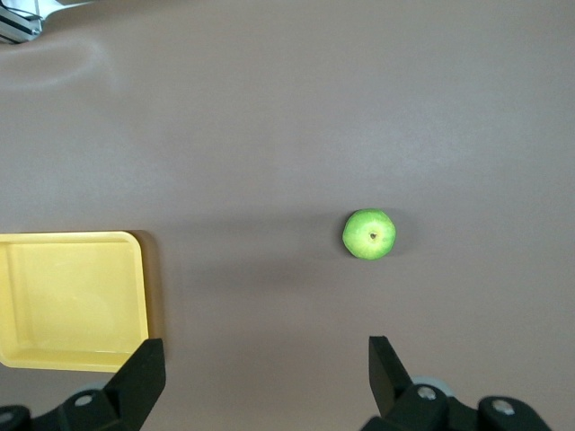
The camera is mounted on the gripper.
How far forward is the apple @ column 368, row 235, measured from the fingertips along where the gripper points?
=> Roughly 332 mm.
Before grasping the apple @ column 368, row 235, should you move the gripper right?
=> Yes
